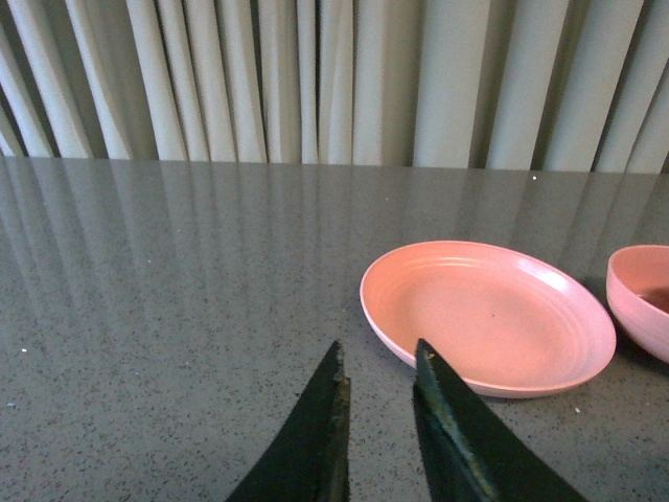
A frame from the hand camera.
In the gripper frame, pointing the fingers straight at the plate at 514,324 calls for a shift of 14.2 centimeters right and 15.3 centimeters down.
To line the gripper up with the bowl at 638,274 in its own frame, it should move 26.2 centimeters right and 12.8 centimeters down.
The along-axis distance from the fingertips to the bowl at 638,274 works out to 23.2 centimeters.
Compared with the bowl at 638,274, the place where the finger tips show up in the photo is lower.
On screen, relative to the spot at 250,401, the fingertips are higher.
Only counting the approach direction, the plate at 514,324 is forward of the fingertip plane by 19.5 centimeters.
